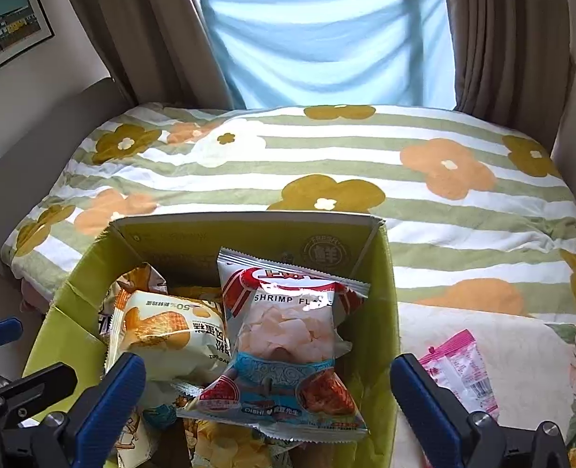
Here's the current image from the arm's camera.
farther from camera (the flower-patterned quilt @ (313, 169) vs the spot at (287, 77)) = spot at (287, 77)
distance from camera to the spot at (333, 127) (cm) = 92.8
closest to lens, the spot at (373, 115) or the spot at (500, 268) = spot at (500, 268)
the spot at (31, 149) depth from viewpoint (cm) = 84.3
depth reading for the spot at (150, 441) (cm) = 18.1
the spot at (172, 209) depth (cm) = 79.1
